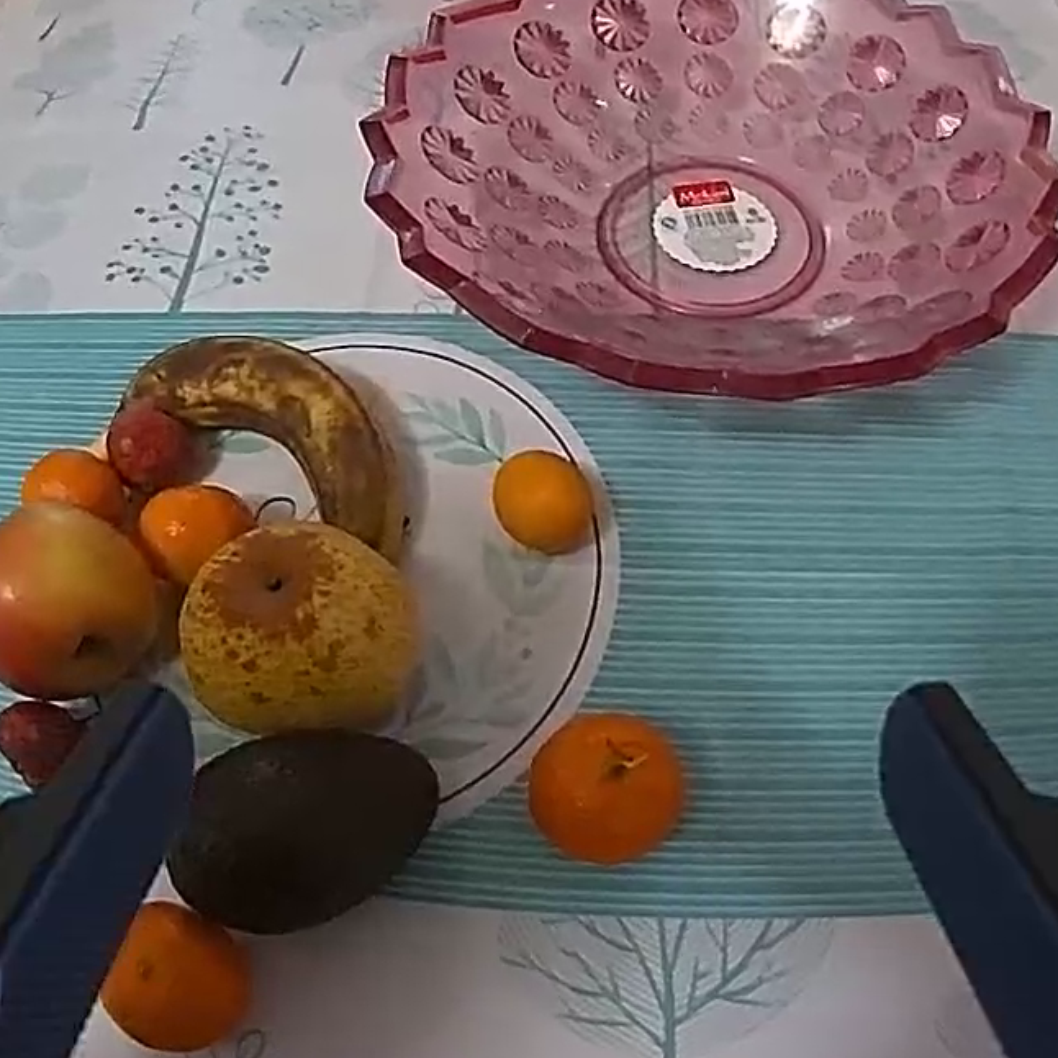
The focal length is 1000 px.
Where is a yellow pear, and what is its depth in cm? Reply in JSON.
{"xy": [290, 626], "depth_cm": 27.3}
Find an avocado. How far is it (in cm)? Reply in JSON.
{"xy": [300, 826], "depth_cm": 25.0}
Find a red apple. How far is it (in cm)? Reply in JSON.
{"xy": [54, 590], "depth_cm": 28.1}
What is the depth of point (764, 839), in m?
0.284
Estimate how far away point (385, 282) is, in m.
0.425
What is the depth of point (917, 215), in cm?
39.9
